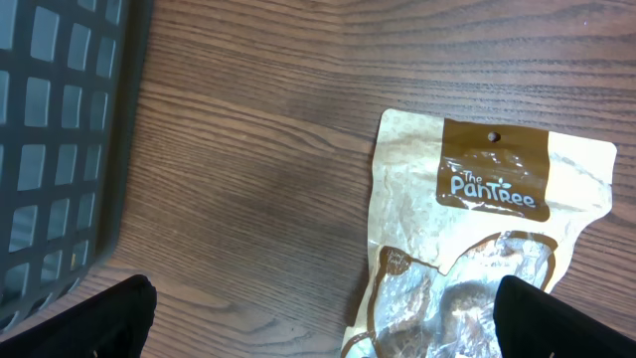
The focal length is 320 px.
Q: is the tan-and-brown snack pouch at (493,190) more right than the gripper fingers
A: yes
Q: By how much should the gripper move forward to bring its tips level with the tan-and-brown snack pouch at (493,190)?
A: 11.4cm
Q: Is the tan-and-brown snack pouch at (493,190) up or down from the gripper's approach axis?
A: down
